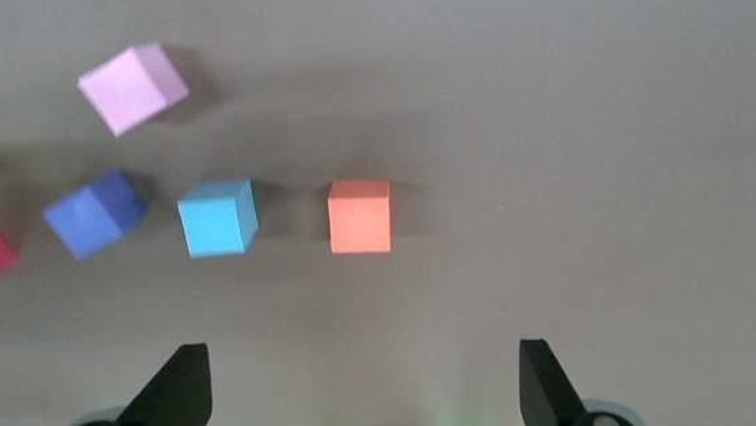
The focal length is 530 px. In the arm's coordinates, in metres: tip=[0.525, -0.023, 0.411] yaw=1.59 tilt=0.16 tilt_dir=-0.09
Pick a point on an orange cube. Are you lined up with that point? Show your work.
Orange cube: pixel (359, 216)
Going straight down, the gripper lands at: (392, 108)
Offset right in the picture ≈ -0.034 m
Offset up in the picture ≈ -0.100 m
Picture right, in the arm's axes = (cos(yaw), sin(yaw)) = (cos(1.59), sin(1.59)) = (-0.019, 1.000)
Picture up, in the arm's axes = (-sin(yaw), cos(yaw)) = (-1.000, -0.019)
Move = offset right × picture right + offset up × picture up = -0.034 × (-0.019, 1.000) + (-0.100) × (-1.000, -0.019) = (0.101, -0.032) m
Goal = tip + move = (0.525, -0.023) + (0.101, -0.032) = (0.626, -0.055) m
Length of the move = √(0.101² + (-0.032)²) = 0.106 m
Lined up (within 0.02 m)? 0.106 ≥ 0.02, so no
